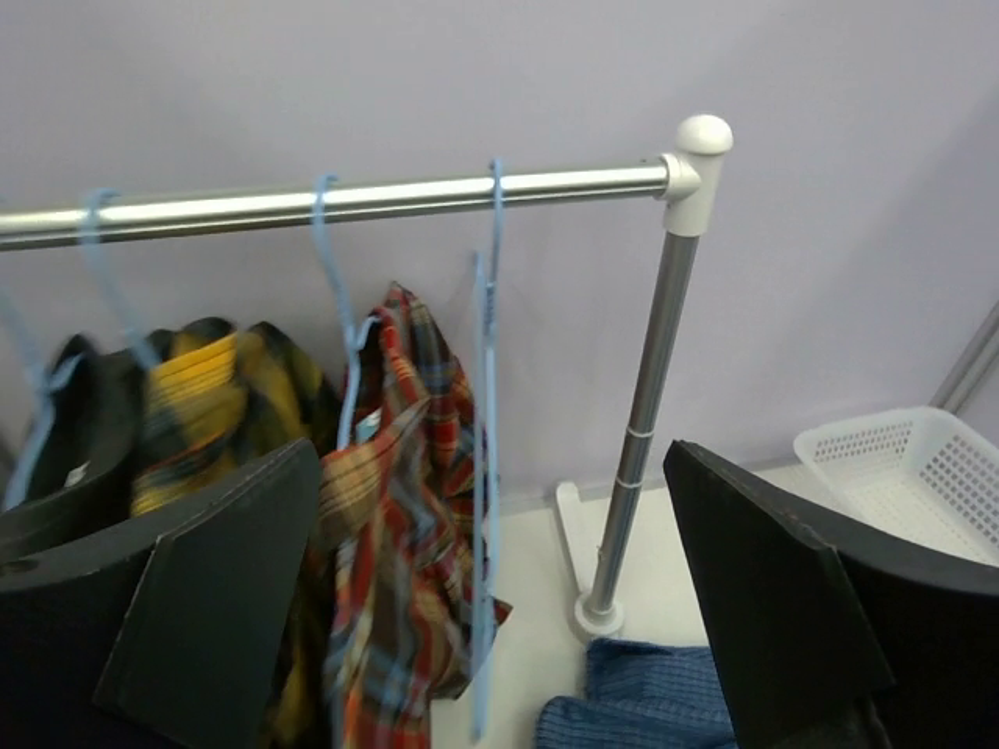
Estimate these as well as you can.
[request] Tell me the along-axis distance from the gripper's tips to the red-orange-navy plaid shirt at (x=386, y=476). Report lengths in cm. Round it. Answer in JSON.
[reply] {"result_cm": 9}
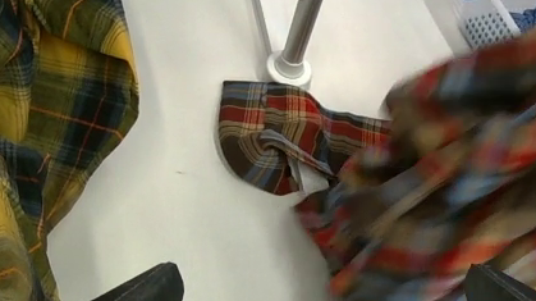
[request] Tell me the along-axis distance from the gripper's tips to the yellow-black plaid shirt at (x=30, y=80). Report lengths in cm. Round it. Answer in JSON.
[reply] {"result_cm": 21}
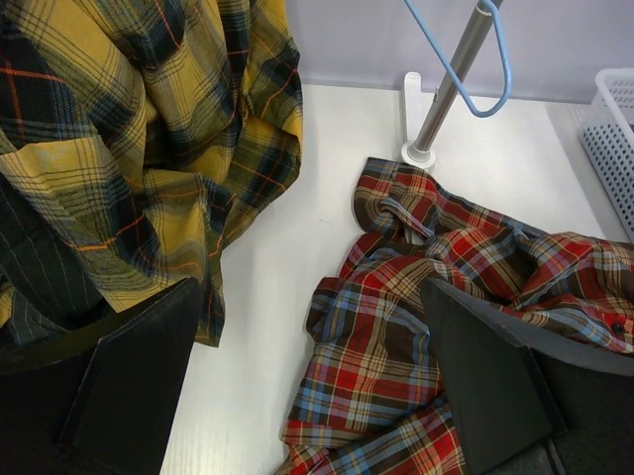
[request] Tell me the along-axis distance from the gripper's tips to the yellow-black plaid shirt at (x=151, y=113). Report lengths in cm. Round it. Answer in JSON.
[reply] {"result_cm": 18}
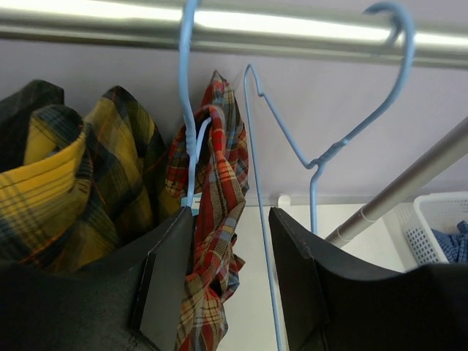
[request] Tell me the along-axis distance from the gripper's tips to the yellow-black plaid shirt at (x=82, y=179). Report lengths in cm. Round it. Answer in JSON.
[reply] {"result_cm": 3}
